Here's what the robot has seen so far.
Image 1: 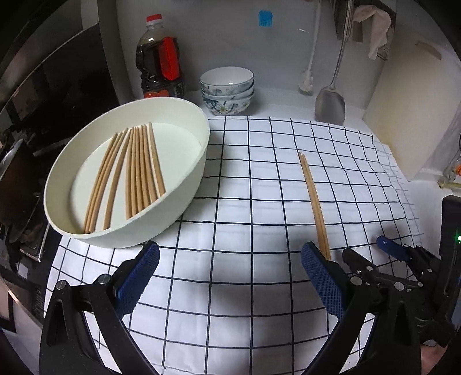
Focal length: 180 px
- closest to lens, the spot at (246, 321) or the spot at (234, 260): The spot at (246, 321).
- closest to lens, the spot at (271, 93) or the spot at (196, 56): The spot at (196, 56).
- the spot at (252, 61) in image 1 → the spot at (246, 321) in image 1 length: 503 mm.
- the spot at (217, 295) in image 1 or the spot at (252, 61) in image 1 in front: The spot at (217, 295) in image 1.
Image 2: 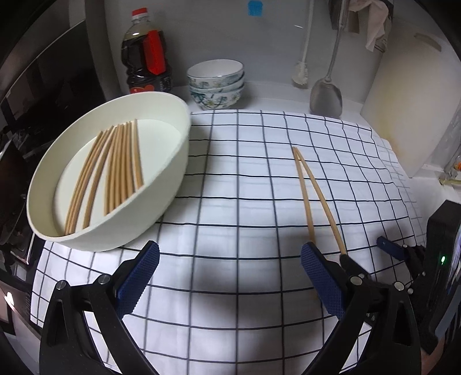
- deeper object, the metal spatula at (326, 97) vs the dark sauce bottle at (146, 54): The metal spatula.
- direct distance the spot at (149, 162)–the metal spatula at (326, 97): 386 mm.
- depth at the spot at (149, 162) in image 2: 232 mm.
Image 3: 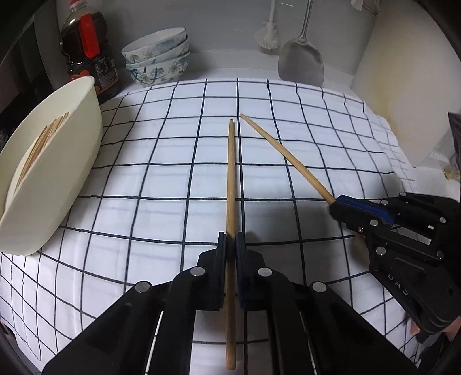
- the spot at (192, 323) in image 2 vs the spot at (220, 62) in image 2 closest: The spot at (192, 323) in image 2.
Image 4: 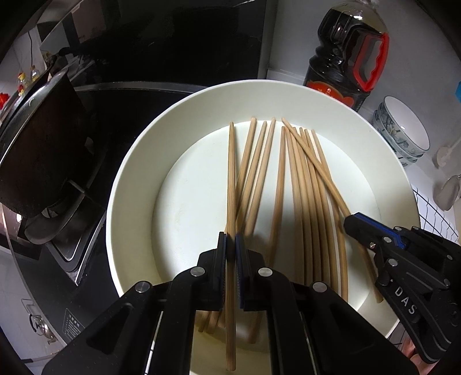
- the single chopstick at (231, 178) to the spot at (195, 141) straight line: 67 mm.
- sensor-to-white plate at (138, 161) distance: 136 mm.
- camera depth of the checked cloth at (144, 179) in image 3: 159 mm.
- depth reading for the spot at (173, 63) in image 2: 327 mm.
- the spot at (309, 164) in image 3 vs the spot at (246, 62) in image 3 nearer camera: The spot at (309, 164) in image 3.
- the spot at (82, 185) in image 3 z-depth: 151 mm.
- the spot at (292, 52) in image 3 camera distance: 217 mm.
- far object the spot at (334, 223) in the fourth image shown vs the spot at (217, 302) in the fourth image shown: The spot at (334, 223) in the fourth image shown.
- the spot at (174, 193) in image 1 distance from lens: 166 mm.
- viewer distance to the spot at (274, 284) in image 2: 167 mm.
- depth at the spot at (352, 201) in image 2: 229 mm.
